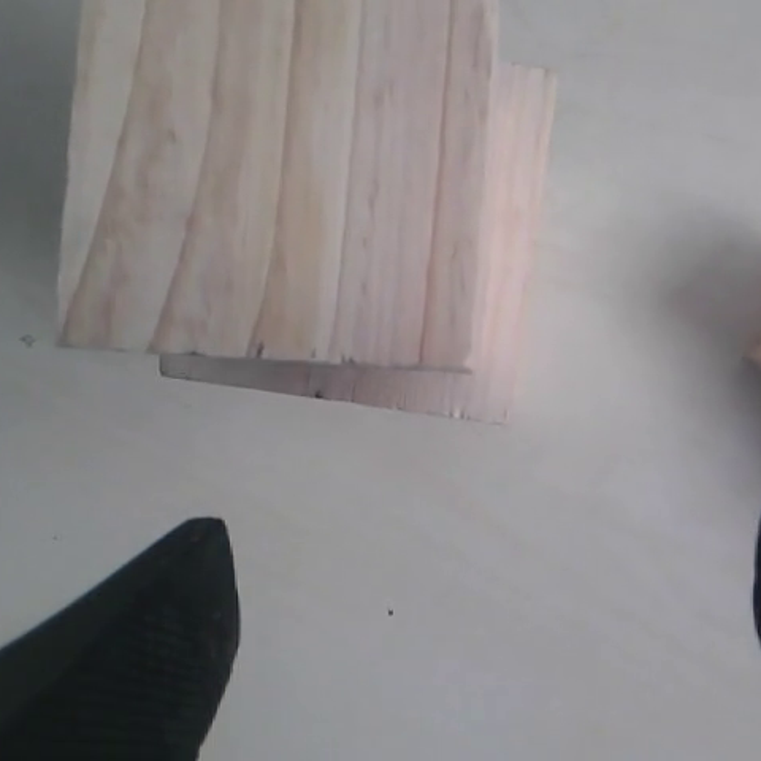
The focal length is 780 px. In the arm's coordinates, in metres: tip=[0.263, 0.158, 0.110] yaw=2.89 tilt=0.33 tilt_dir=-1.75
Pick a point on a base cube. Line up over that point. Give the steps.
Base cube: at (514, 238)
Where the gripper would land: (487, 443)
Offset right in the picture ≈ 0.004 m
Offset up in the picture ≈ 0.057 m
Picture right, in the arm's axes = (cos(yaw), sin(yaw)) = (cos(2.89), sin(2.89)) = (-0.969, 0.249)
Picture up, in the arm's axes = (-sin(yaw), cos(yaw)) = (-0.249, -0.969)
Move = offset right * picture right + offset up * picture up = 0.004 * (-0.969, 0.249) + 0.057 * (-0.249, -0.969) = (-0.018, -0.054) m
Goal = tip + move = (0.263, 0.158) + (-0.018, -0.054) = (0.245, 0.104) m
Length of the move = sqrt((-0.018)^2 + (-0.054)^2) = 0.057 m
Already lined up (within 0.02 m)? 0.057 >= 0.02, so no
